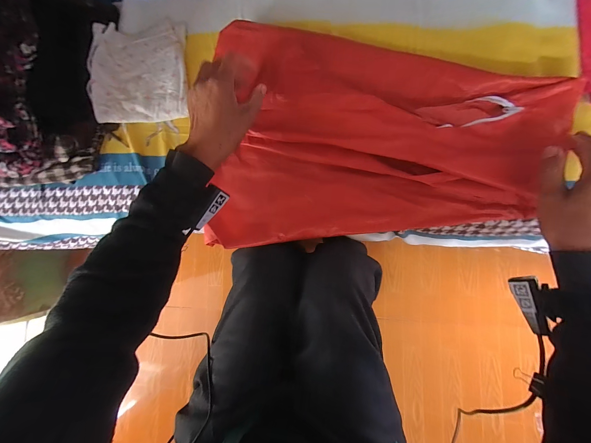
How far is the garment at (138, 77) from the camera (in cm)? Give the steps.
Endpoints: (164, 20), (164, 121)
Actual span: about 17.4 cm
Span in the image = 121 - 20 = 101 px
Focal length: about 260 px
Depth = focal length * actual span / span in the image = 260 * 17.4 / 101 = 44.8 cm
